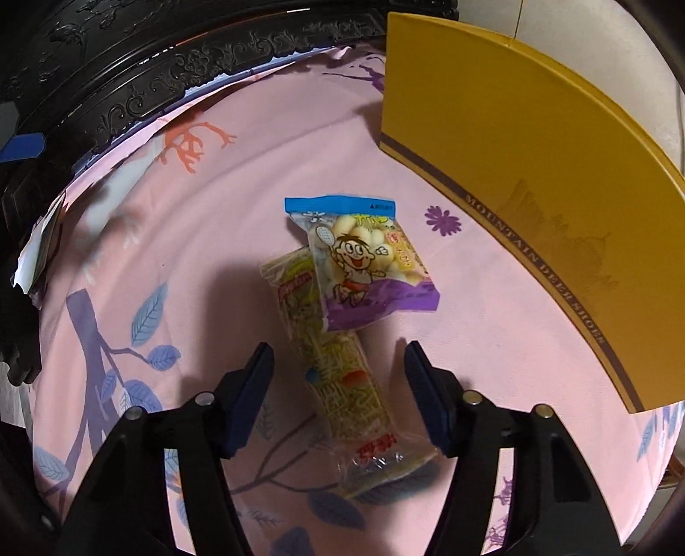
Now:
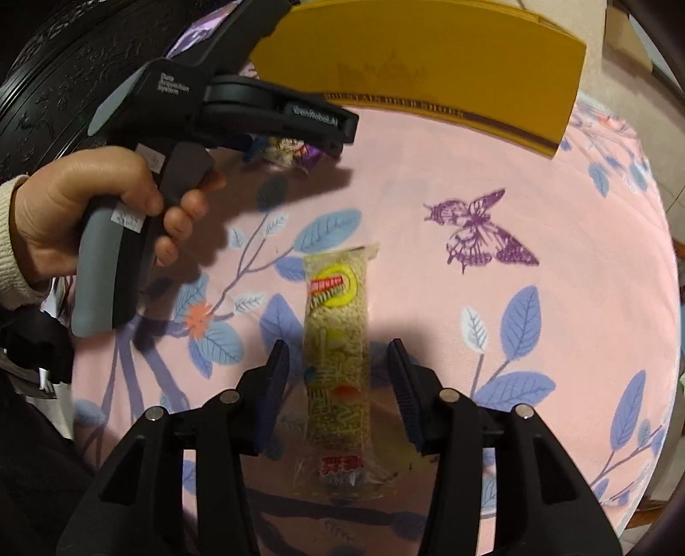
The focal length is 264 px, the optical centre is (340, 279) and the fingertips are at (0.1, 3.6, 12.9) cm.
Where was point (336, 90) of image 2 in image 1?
[490, 205]
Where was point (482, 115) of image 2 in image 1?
[616, 354]
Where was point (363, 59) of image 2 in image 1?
[560, 210]
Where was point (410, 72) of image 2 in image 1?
[600, 272]
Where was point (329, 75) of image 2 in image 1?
[495, 181]
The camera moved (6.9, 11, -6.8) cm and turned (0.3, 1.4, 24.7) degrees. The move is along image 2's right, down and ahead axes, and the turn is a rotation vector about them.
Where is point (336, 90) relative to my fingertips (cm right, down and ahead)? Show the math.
Same point in image 1: (490, 205)
Lens distortion: too large to triangulate
Estimated depth ≈ 21.8 cm
Right of the camera ≈ -0.3 cm
Down from the camera ≈ -19.4 cm
From the fingertips = (right, down, depth) − fingertips = (-0.3, -19.4, 21.8) − (0.1, 3.6, 12.9) = (-0.4, -23.0, 8.9) cm
Between the fingers? no
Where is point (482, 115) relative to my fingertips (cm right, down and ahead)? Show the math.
Same point in image 1: (616, 354)
Lens distortion: too large to triangulate
Estimated depth ≈ 16.8 cm
Right of the camera ≈ 12.2 cm
Down from the camera ≈ -14.0 cm
From the fingertips = (right, down, depth) − fingertips = (12.2, -14.0, 16.8) − (0.1, 3.6, 12.9) = (12.1, -17.6, 3.9) cm
Between the fingers? no
